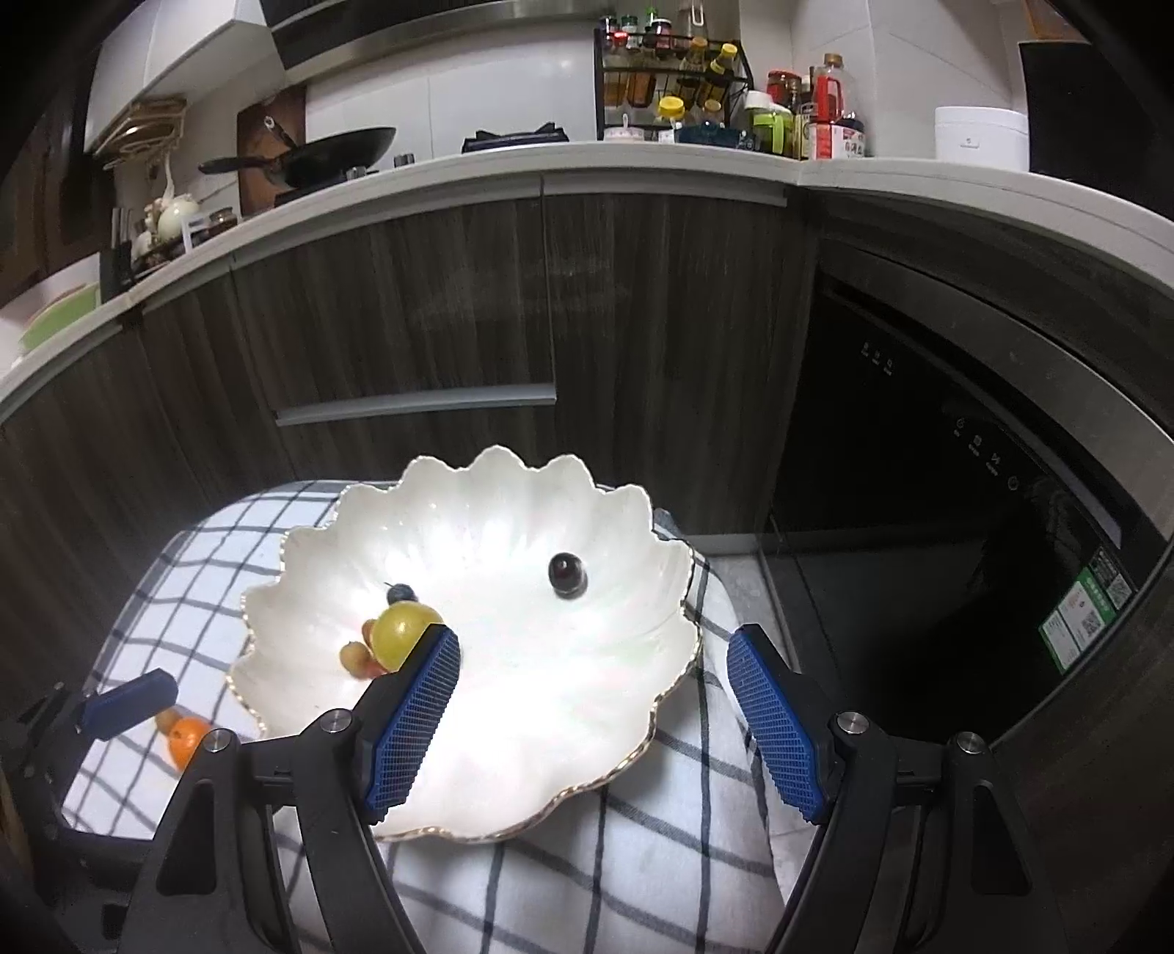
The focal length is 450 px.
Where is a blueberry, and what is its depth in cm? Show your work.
Location: (564, 571)
Edges: (558, 553), (575, 597)
Apparent size = √((575 - 558)² + (597 - 553)²) = 47 px
Actual size ≈ 3.2 cm
Depth = focal length × actual size / apparent size = 450 × 3.2 / 47 = 30.6 cm
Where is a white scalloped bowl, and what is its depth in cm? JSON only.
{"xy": [560, 687], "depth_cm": 25.6}
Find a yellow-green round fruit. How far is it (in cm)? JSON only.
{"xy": [401, 624], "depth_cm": 23.9}
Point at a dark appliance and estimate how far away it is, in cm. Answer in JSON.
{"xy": [952, 555], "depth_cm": 32.1}
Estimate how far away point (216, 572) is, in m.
0.33
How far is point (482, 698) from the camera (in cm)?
25.1
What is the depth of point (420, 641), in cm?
10.5
